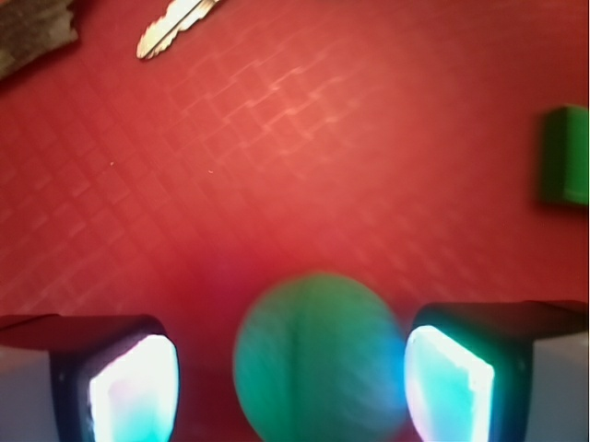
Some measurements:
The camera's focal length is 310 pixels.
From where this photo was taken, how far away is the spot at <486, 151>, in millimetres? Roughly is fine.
96 mm

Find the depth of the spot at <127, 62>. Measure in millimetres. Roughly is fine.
87 mm

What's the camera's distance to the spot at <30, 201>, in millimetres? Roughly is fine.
86 mm

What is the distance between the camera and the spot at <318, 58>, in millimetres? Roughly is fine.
91 mm

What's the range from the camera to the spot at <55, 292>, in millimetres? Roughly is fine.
88 mm

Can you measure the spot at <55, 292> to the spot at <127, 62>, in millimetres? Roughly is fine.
73 mm

